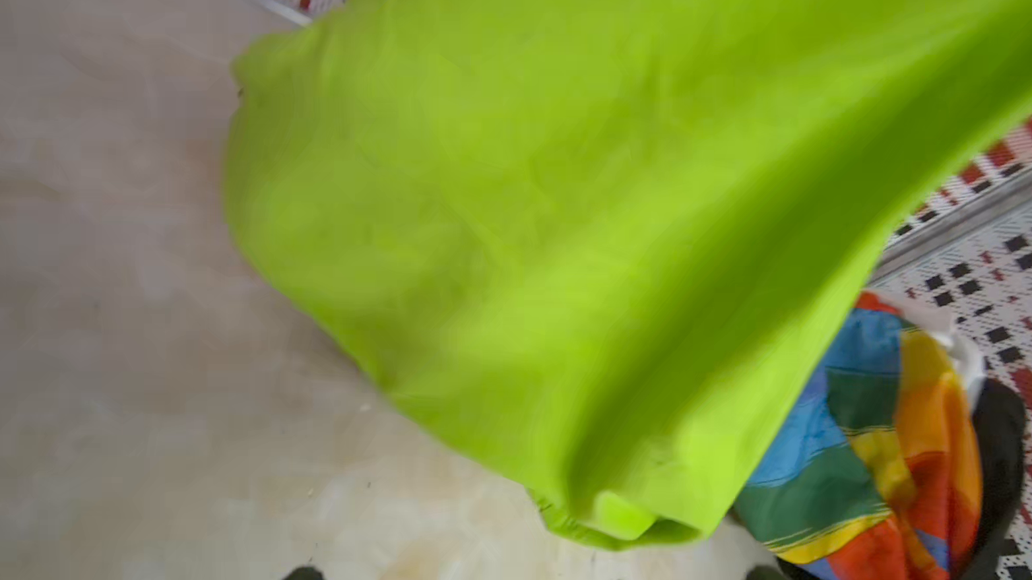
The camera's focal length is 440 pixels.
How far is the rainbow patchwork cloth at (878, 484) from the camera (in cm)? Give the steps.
Actual size ~ 19.2 cm
Edges: (822, 578), (951, 365)
Apparent size = sqrt((951 - 822)**2 + (578 - 365)**2) = 249 px
Distance from the camera = focal length * actual size / apparent size = 440 * 19.2 / 249 = 33.9 cm
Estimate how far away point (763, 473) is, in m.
0.371
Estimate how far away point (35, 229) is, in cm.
24.0
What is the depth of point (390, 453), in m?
0.286
